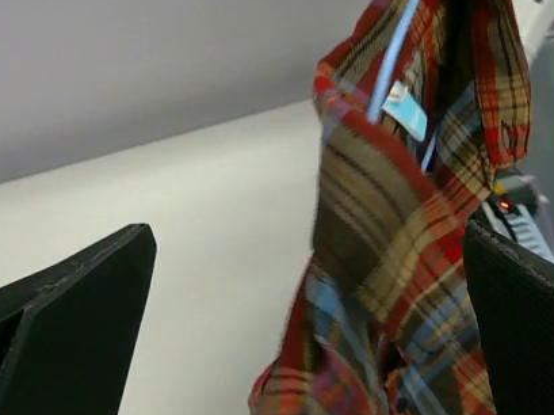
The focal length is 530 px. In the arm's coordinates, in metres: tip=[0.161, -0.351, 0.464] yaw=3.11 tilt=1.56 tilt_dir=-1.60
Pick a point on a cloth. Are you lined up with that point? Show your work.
Cloth: at (359, 384)
Spot straight below the gripper: (321, 284)
Error right in the image ≈ 0.009 m
Error up in the image ≈ -0.028 m
Image right, in the arm's axes = (cos(yaw), sin(yaw)) = (cos(3.11), sin(3.11)) = (-1.000, 0.032)
Image up, in the arm's axes = (-sin(yaw), cos(yaw)) = (-0.032, -1.000)
Move = error right · image right + error up · image up = 0.009 · (-1.000, 0.032) + (-0.028) · (-0.032, -1.000) = (-0.008, 0.028) m
New position = tip + move = (0.161, -0.351) + (-0.008, 0.028) = (0.153, -0.323) m
Length of the move = √((-0.008)² + 0.028²) = 0.029 m
Lined up (within 0.02 m)? 0.029 ≥ 0.02, so no
